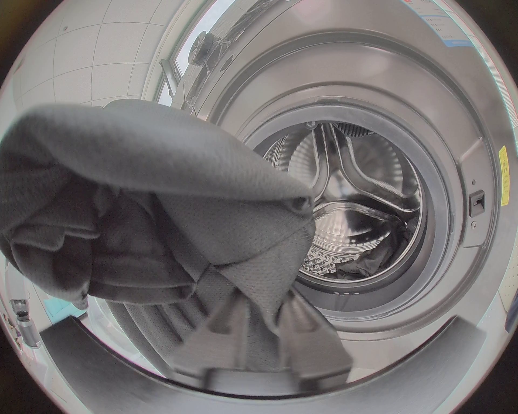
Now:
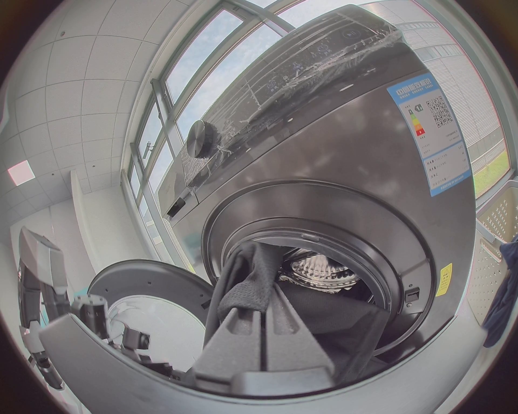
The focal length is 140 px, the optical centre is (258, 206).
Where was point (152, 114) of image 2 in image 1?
[164, 94]
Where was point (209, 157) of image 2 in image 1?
[208, 56]
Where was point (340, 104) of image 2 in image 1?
out of view
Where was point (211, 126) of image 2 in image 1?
[212, 33]
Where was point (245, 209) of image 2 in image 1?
[244, 97]
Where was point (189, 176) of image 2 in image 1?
[189, 88]
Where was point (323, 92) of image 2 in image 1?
out of view
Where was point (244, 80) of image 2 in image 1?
out of view
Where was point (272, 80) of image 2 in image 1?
out of view
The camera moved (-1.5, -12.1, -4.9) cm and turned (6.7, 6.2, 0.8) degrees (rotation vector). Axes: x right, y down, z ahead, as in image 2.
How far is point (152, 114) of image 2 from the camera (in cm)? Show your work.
In image 1: (164, 94)
Lens distortion: too large to triangulate
Depth: about 155.8 cm
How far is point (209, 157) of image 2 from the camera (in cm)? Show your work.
In image 1: (208, 56)
Lens distortion: too large to triangulate
Depth: about 19.0 cm
